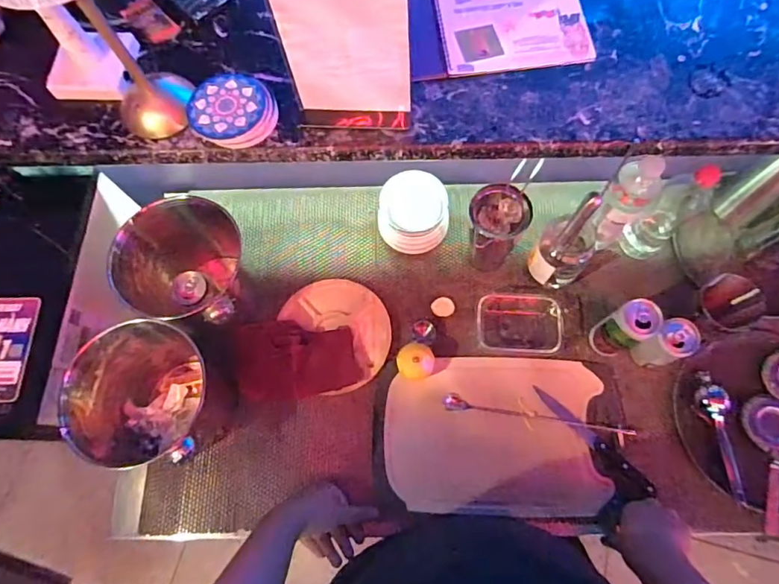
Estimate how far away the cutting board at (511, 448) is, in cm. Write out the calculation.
Edge pixels: (387, 478), (609, 479)
True size ~ 35.6 cm
Size in pixels = sqrt((609 - 387)**2 + (479 - 478)**2) = 222 px
Focal length ~ 500 px
Depth = focal length * true size / size in pixels = 500 * 35.6 / 222 = 80.2 cm
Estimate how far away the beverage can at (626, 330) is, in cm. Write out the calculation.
Edge pixels: (592, 348), (659, 307)
True size ~ 12.2 cm
Size in pixels = sqrt((659 - 592)**2 + (348 - 307)**2) = 79 px
Depth = focal length * true size / size in pixels = 500 * 12.2 / 79 = 77.2 cm
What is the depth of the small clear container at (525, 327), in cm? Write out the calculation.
Edge pixels: (476, 324), (563, 324)
True size ~ 14.6 cm
Size in pixels = 563 - 476 = 87 px
Depth = focal length * true size / size in pixels = 500 * 14.6 / 87 = 83.9 cm
